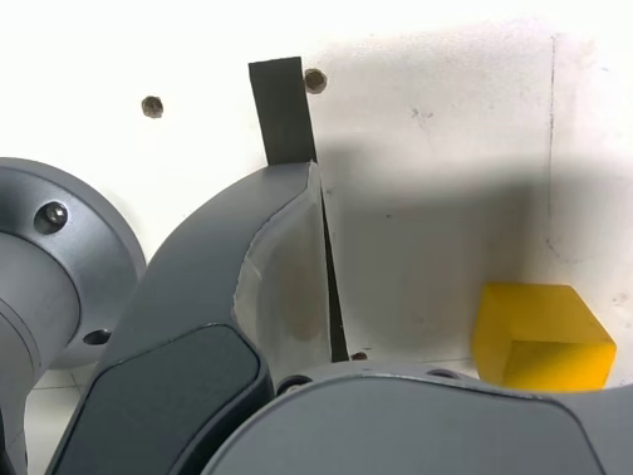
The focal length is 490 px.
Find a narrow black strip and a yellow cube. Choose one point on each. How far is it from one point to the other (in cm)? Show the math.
Narrow black strip: pixel (279, 87), depth ≈ 18.6 cm
Yellow cube: pixel (538, 338), depth ≈ 18.5 cm
Gap in the image plane ≈ 13.7 cm
Depth gap = 18.6 − 18.5 = 0.1 cm
Total distance = √(gap in the image plane² + depth gap²) = √(13.7² + 0.1²) = 13.7 cm
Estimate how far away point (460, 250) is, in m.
0.212
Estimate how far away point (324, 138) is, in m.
0.193
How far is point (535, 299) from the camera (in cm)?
20.7
